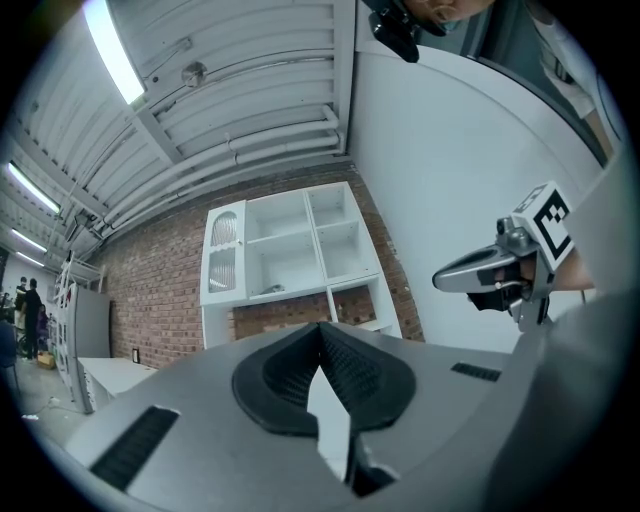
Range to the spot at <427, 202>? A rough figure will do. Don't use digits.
Seventy-three centimetres.
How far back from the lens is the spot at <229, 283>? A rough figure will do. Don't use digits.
Seventy-five centimetres.
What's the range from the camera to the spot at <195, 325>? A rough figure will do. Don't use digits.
Ninety-four centimetres.
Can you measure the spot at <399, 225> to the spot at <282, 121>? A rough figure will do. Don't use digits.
One hundred fifty-six centimetres.
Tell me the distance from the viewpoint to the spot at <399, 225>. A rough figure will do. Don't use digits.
One hundred four centimetres.
